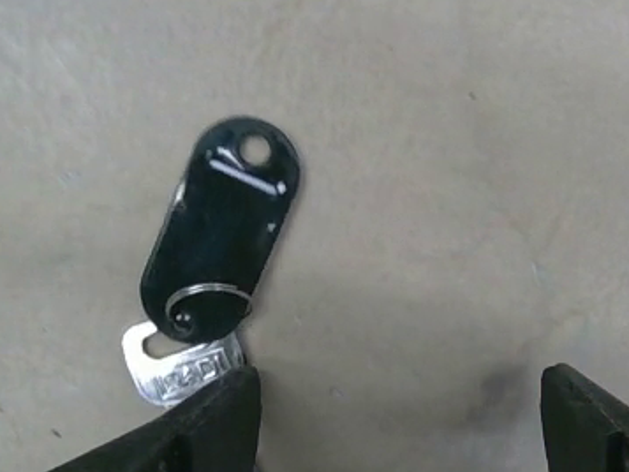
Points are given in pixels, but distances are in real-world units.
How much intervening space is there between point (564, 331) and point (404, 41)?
0.073m

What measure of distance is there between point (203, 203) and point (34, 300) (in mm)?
41

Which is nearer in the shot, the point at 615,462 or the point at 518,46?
the point at 615,462

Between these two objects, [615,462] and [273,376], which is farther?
[273,376]

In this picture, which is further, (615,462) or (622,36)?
(622,36)

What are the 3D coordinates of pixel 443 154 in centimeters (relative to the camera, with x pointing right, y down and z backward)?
(2.7, -1.7, -14.7)

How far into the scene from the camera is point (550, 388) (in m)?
0.135

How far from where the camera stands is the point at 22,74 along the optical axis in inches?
5.77

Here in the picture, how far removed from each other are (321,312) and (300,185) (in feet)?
0.091

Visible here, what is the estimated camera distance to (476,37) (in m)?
0.144

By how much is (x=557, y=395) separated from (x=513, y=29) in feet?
0.247

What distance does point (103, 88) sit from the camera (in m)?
0.147

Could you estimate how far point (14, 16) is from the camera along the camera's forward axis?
145 mm

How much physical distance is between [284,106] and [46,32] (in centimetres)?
4.7

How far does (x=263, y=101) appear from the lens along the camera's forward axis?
0.480 feet

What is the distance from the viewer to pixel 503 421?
15.5 centimetres

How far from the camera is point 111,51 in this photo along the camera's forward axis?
14.6cm

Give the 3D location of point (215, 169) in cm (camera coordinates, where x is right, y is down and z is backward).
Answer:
(-2.0, -1.3, -14.7)

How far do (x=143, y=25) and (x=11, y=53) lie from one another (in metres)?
0.026

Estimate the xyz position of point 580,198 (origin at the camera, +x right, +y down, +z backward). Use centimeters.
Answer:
(5.8, -0.9, -14.8)

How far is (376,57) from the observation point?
145mm
